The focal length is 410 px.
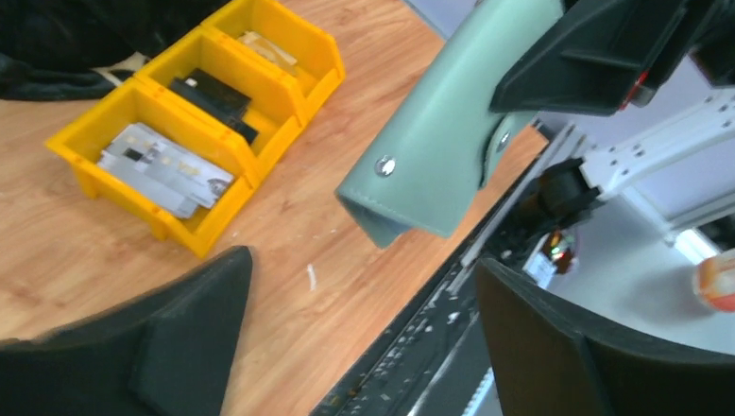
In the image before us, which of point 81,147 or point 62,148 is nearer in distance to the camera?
point 62,148

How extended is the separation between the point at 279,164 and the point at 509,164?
0.411 meters

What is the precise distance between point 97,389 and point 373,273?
0.482 metres

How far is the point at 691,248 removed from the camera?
0.807m

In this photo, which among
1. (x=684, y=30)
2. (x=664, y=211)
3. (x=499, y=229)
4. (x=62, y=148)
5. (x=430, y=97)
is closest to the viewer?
(x=430, y=97)

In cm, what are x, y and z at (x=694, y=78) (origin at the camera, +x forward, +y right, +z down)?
(67.5, 54.8, -21.7)

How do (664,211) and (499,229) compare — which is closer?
(499,229)

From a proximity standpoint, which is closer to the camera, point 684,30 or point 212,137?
point 684,30

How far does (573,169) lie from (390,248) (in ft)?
0.898

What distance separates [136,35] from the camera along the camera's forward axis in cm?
46.6

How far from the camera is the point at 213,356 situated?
4.35 inches

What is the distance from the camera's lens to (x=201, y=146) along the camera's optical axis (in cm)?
47.7

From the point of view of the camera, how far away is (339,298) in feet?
1.664

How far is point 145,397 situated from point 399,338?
461mm

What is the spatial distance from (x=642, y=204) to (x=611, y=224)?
0.114 m

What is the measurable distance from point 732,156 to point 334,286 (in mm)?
712

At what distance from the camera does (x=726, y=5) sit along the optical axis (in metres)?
0.205

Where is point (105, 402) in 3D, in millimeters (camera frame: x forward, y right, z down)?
(65, -43, 32)

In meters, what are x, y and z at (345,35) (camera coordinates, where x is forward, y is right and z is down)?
(0.724, -0.040, -0.306)

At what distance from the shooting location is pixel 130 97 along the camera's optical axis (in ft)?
1.489

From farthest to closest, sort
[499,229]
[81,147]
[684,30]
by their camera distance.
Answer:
[499,229] → [81,147] → [684,30]

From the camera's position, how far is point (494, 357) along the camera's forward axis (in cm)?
12.8

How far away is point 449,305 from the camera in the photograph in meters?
0.557
